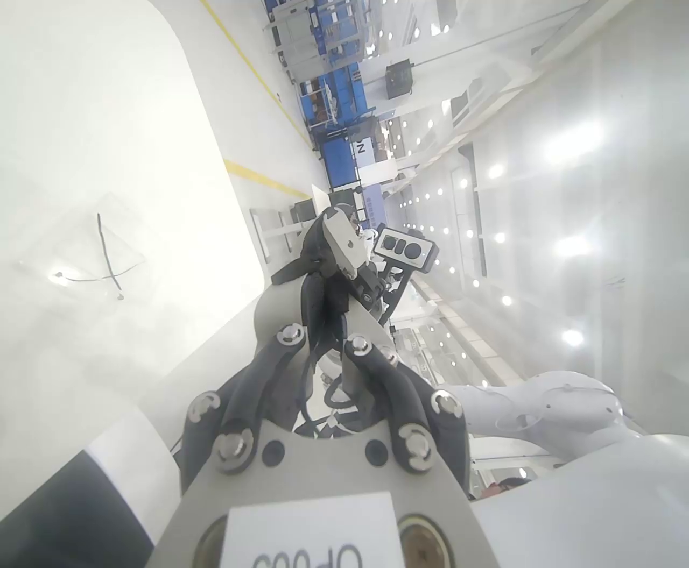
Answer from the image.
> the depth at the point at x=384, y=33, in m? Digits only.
4.493
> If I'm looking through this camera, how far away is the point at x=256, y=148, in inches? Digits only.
97.8
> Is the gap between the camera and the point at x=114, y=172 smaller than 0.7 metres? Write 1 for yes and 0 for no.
1
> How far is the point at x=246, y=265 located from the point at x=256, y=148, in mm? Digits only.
2406
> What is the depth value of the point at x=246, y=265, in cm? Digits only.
57.1
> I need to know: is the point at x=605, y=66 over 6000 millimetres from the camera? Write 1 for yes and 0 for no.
0
